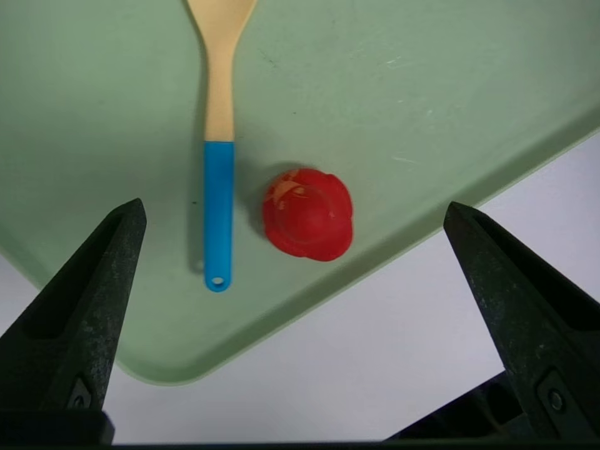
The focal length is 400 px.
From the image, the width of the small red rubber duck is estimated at 4 cm.
